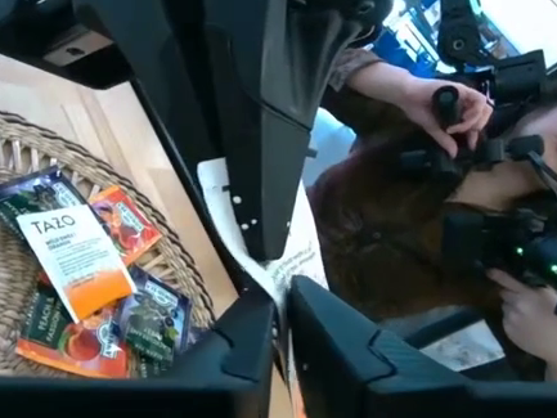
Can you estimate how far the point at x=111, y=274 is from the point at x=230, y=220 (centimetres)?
about 23.4 cm
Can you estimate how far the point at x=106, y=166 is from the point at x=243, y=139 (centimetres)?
about 32.9 cm
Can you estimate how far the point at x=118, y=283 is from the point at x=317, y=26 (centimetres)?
about 25.7 cm
